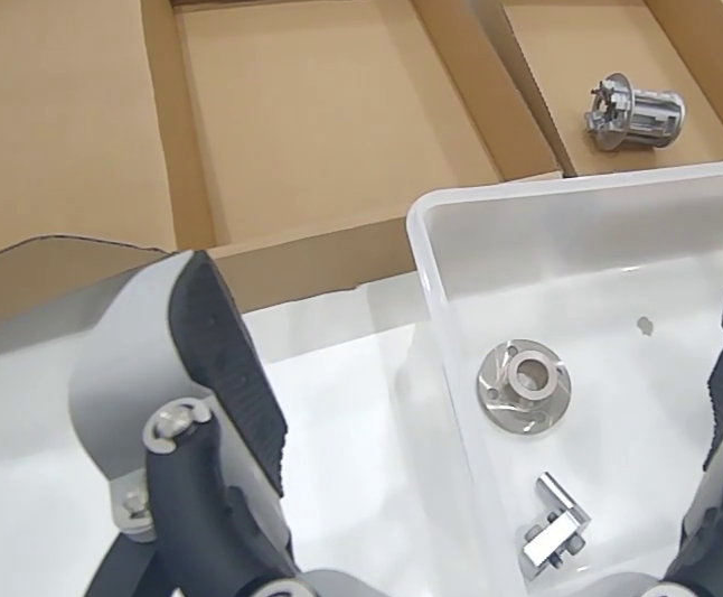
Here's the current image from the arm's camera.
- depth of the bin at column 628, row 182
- 282 mm from the camera.
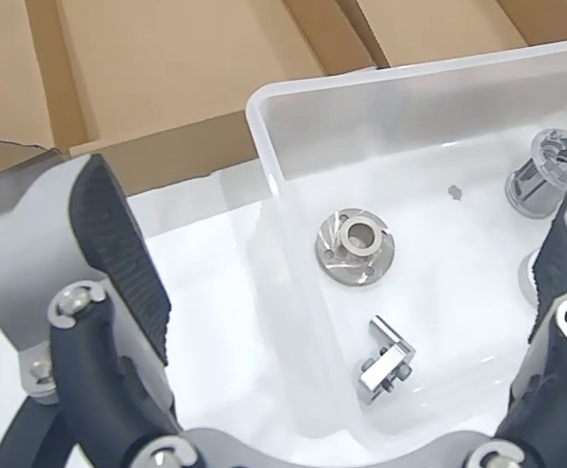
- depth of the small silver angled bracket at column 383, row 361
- 290 mm from the camera.
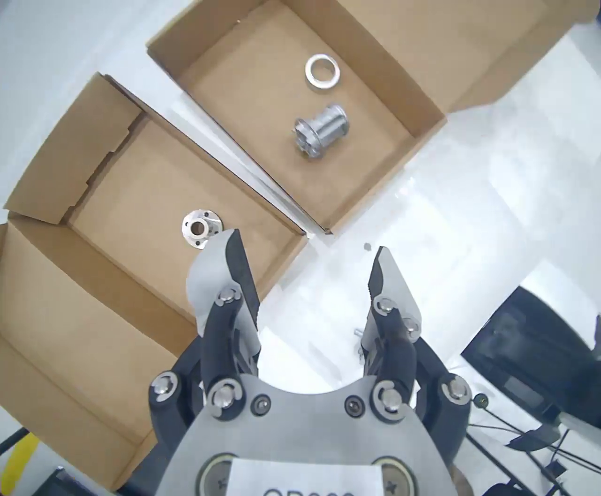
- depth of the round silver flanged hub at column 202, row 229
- 319 mm from the camera.
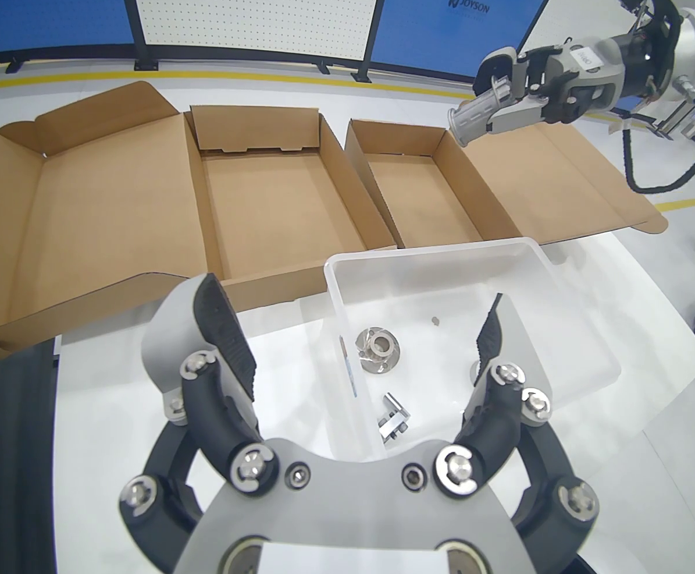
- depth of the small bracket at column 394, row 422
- 289 mm from the camera.
